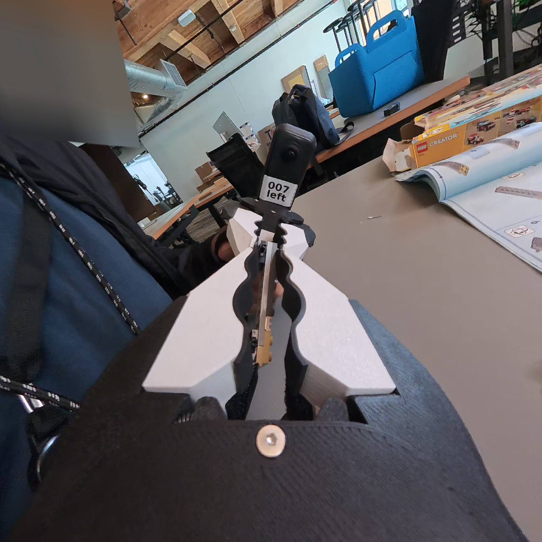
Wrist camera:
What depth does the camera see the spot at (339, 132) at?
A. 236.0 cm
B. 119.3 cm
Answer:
B.
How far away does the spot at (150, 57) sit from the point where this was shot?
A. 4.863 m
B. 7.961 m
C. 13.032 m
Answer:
A.
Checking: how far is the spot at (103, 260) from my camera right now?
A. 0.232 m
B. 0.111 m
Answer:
A.
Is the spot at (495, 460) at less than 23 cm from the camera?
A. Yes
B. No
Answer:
A.
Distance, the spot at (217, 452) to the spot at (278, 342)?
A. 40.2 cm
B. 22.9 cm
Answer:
B.
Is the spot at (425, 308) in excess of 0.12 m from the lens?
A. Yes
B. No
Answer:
A.
